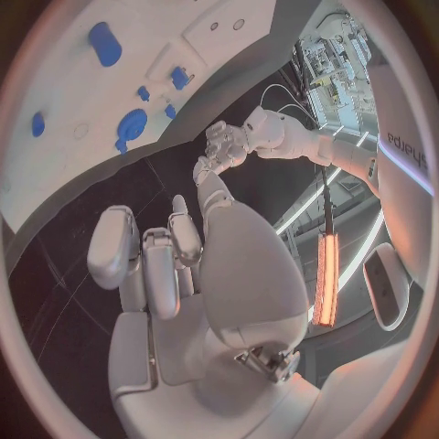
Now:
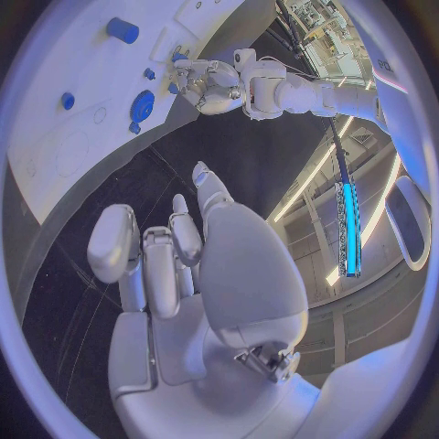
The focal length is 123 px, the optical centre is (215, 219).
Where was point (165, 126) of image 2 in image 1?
[157, 145]
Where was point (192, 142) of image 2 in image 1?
[184, 161]
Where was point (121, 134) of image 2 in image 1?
[104, 150]
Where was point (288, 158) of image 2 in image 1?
[276, 196]
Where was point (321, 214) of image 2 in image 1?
[301, 252]
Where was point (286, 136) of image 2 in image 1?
[277, 175]
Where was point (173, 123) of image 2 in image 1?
[166, 143]
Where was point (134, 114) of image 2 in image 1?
[122, 132]
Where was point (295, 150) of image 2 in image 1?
[284, 189]
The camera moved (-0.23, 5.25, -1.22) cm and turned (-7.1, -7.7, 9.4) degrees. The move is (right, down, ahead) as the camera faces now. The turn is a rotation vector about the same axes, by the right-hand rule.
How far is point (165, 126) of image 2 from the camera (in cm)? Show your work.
In image 1: (157, 145)
Lens distortion: too large to triangulate
Depth by eye ~ 38.5 cm
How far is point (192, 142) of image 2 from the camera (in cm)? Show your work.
In image 1: (184, 161)
Lens distortion: too large to triangulate
Depth by eye ~ 93.7 cm
